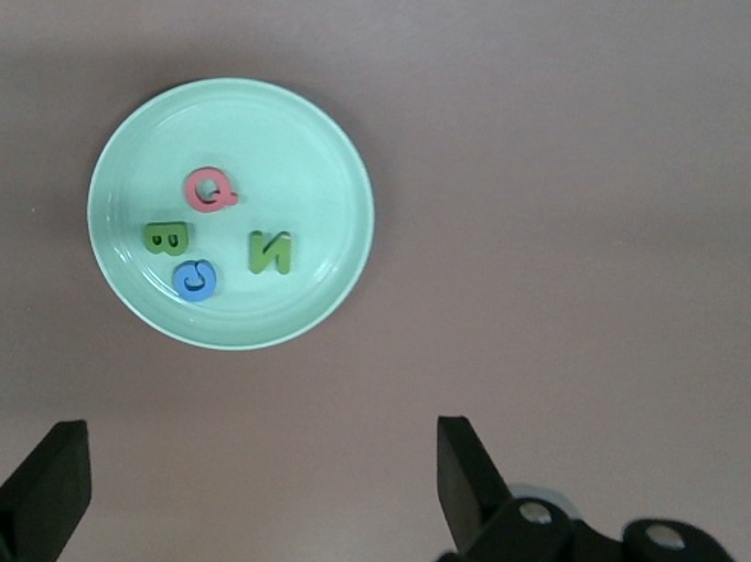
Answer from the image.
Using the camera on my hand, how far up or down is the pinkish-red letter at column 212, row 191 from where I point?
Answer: up 4.6 cm
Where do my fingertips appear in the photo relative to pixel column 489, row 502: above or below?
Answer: above
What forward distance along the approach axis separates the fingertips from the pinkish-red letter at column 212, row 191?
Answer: around 26.7 cm
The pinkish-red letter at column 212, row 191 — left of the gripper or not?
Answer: yes
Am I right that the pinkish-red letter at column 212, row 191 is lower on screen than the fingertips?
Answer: no
